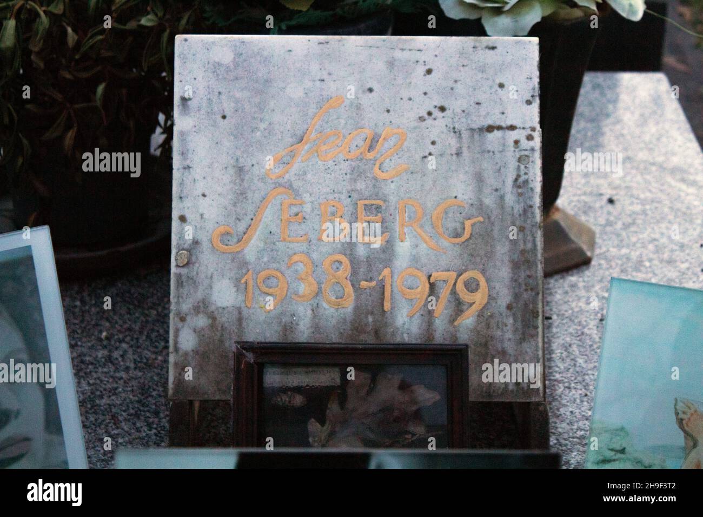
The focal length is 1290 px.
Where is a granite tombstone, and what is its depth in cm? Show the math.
Location: (355, 201)
Edge pixels: (175, 204), (541, 198)
Size in the image = √((541 − 175)² + (204 − 198)²) = 366 px
True size ≈ 31.5 cm
Depth = focal length × true size ÷ size in the image = 1290 × 31.5 ÷ 366 = 111.0 cm
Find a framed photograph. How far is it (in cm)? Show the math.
Location: (351, 395)
Edge pixels: (234, 395), (466, 397)
Size in the image = √((466 − 234)² + (397 − 395)²) = 232 px
True size ≈ 19.2 cm
Depth = focal length × true size ÷ size in the image = 1290 × 19.2 ÷ 232 = 106.8 cm
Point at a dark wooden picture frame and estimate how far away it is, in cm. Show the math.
Location: (342, 357)
Edge pixels: (234, 380), (466, 376)
Size in the image = √((466 − 234)² + (380 − 376)²) = 232 px
True size ≈ 19.0 cm
Depth = focal length × true size ÷ size in the image = 1290 × 19.0 ÷ 232 = 105.6 cm
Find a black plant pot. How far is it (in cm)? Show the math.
Location: (553, 120)
Edge pixels: (479, 21), (587, 262)
Size in the image = √((587 − 479)² + (262 − 21)²) = 264 px
True size ≈ 29.3 cm
Depth = focal length × true size ÷ size in the image = 1290 × 29.3 ÷ 264 = 143.2 cm
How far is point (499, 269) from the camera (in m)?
1.11
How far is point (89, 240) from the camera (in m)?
1.44
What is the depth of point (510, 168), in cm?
111.4
